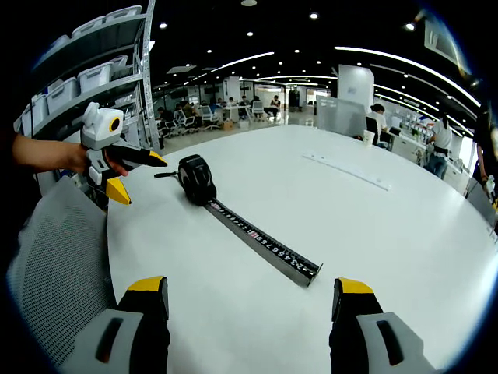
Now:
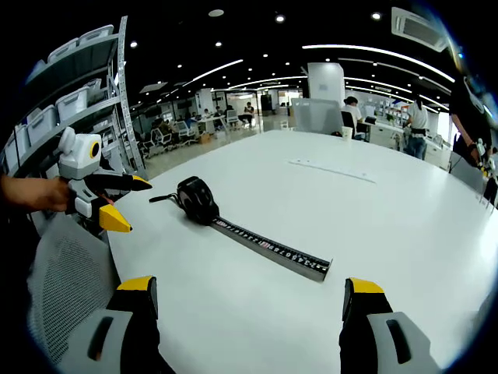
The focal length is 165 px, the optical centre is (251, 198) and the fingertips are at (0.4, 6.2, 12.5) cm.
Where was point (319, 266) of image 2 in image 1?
[306, 269]
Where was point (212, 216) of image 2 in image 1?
[208, 197]
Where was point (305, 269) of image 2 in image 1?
[290, 270]
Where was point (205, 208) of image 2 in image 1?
[201, 188]
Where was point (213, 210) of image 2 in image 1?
[210, 191]
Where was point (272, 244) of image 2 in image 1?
[261, 235]
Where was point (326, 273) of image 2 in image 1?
[312, 278]
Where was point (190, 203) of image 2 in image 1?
[188, 181]
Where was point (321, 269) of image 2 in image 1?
[308, 272]
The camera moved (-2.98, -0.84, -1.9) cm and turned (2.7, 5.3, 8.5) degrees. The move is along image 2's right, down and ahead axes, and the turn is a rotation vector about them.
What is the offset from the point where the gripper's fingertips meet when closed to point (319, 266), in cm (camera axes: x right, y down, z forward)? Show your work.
Match in image 1: (306, 269)
Lens distortion: too large to triangulate
Depth ≈ 19.1 cm
Right of the camera ≈ 9.0 cm
Down from the camera ≈ 9.0 cm
From the fingertips = (right, down, depth) - fingertips = (9.0, 9.0, 19.1) - (0.4, 6.2, 12.5) = (8.6, 2.8, 6.6) cm
Would closing now pinch that exact spot? no
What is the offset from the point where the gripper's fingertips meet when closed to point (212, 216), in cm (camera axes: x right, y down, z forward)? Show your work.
Match in image 1: (208, 197)
Lens distortion: small
Corrected for the turn = (208, 197) rotated by (-2.7, -5.3, -8.5) degrees = (192, 213)
Parallax in x = 192 - 212 = -20 px
Pixels from centre = 192 - 251 = -59 px
Depth = (focal length · move right - pixels from centre · move ahead) / parallax = (165 · (-2.98) - (-59) · (-1.9)) / (-20) = (-491.7 - 112.1) / (-20) = -603.8 / (-20) = 30.2 cm
Right of the camera ≈ -7.3 cm
Down from the camera ≈ 3.4 cm
From the fingertips = (right, down, depth) - fingertips = (-7.3, 3.4, 30.2) - (0.4, 6.2, 12.5) = (-7.7, -2.8, 17.7) cm
Would closing now pinch that exact spot? no
